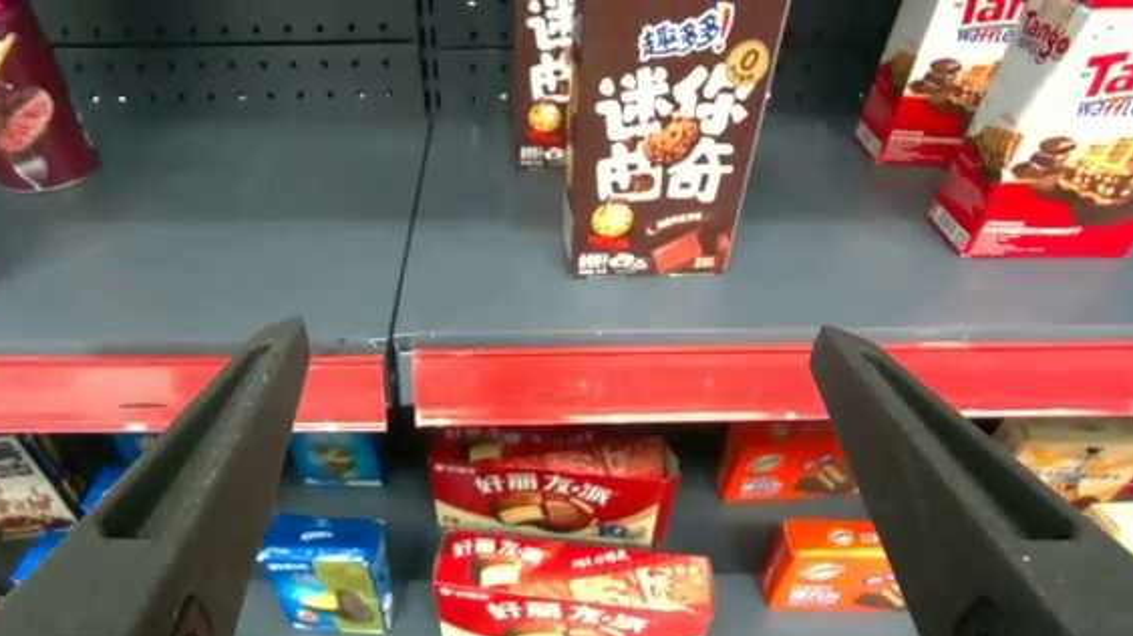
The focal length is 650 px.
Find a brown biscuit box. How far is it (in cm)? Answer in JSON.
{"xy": [675, 59], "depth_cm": 30.6}
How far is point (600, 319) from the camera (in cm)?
34.8
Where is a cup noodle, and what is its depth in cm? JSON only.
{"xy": [1051, 192], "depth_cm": 36.8}
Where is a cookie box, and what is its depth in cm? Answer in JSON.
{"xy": [322, 556], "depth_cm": 57.2}
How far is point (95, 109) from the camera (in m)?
0.545
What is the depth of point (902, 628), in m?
0.642
